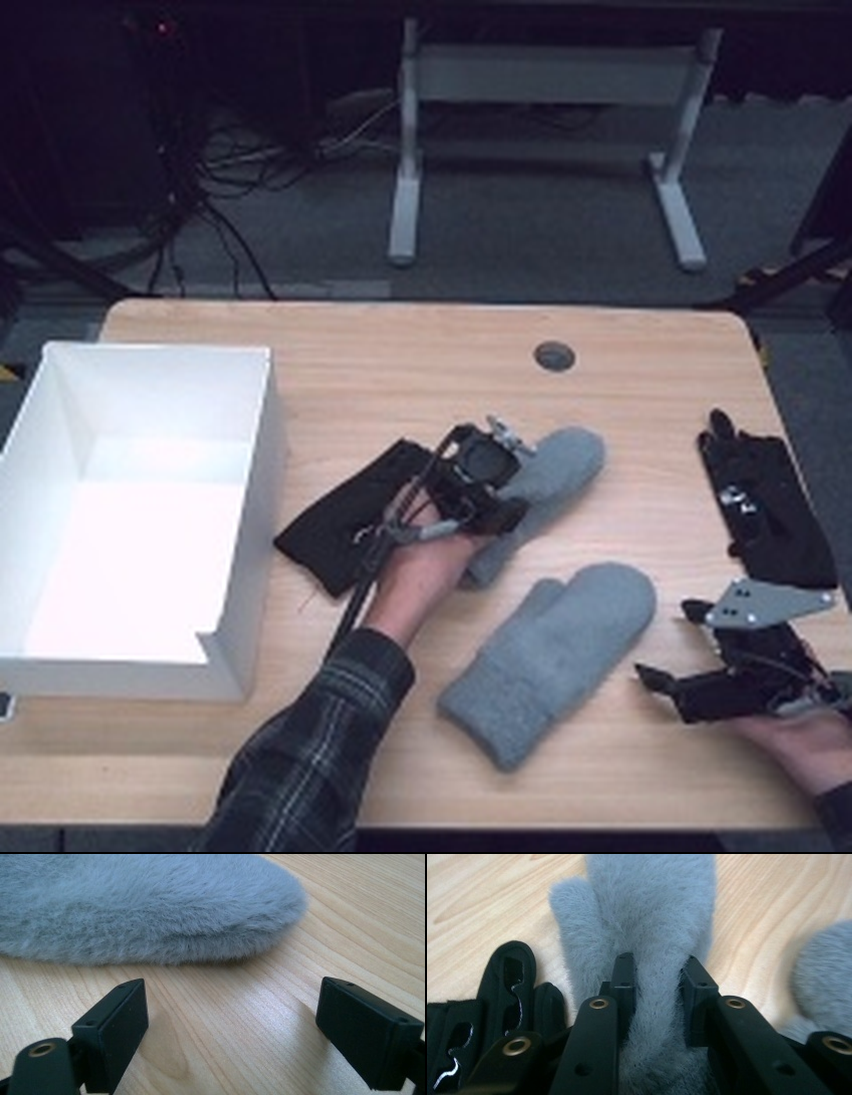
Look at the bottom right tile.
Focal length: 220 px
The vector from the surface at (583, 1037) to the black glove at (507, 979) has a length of 7.9 centimetres.
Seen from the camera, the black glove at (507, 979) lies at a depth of 11.5 centimetres.
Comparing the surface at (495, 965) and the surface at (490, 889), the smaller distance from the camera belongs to the surface at (495, 965).
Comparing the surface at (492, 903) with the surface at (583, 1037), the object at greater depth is the surface at (492, 903).
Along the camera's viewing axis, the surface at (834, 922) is 16.5 centimetres out.
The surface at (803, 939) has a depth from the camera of 15.7 centimetres.
